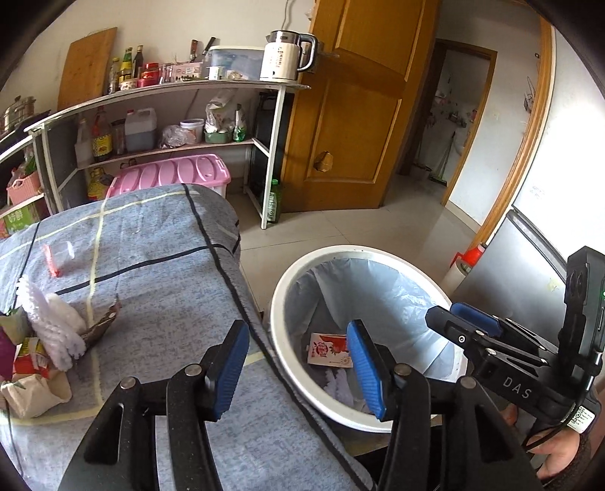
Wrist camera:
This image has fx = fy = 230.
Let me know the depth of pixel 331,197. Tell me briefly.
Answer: Approximately 138 centimetres.
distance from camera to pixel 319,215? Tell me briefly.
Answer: Somewhere near 139 centimetres.
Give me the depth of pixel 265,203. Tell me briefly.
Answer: 110 centimetres from the camera.
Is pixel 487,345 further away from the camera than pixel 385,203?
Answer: No
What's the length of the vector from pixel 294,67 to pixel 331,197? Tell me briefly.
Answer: 84 centimetres or so.
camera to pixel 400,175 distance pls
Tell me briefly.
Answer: Roughly 251 centimetres.
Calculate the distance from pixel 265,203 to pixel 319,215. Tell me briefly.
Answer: Roughly 41 centimetres in a straight line.
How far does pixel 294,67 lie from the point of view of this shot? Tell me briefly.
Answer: Around 64 centimetres.
